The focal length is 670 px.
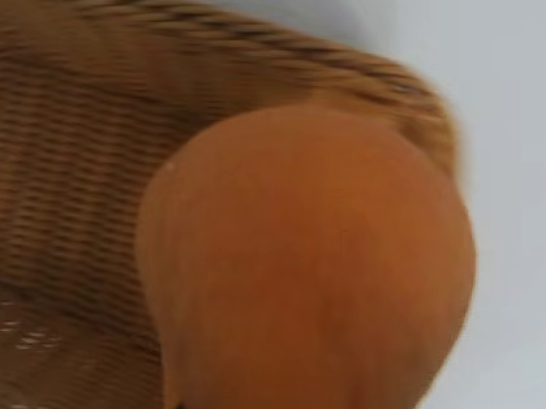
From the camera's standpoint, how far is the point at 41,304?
29.4 centimetres

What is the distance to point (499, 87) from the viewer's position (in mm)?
287

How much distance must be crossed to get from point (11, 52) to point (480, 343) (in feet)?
0.79

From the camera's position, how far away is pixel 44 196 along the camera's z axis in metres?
0.30

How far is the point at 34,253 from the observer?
0.975 ft

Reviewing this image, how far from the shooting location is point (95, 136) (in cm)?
29.9

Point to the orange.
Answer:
(310, 291)

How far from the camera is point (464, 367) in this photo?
10.89 inches

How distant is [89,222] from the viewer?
29.6 centimetres

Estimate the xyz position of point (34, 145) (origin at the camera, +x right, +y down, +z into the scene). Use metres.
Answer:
(-0.107, -0.027, 0.303)

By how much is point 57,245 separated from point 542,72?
22.3cm

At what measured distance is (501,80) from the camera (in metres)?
0.29

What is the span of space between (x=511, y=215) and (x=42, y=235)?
203 mm

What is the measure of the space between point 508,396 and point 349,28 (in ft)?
0.56

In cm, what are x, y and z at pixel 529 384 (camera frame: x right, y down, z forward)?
(10.5, 7.4, 27.3)
